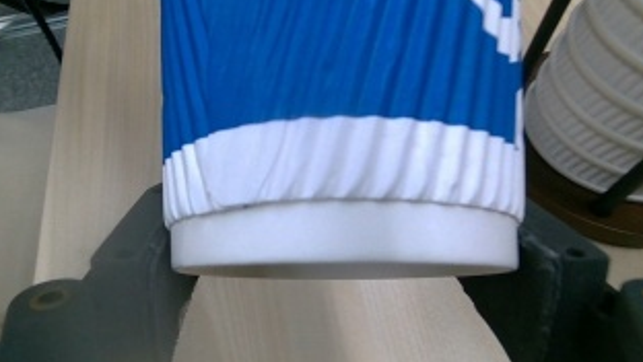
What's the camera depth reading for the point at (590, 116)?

roughly 0.175 metres

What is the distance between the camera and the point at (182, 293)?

roughly 0.084 metres

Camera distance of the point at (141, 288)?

roughly 0.067 metres

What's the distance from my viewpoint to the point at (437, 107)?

roughly 0.062 metres

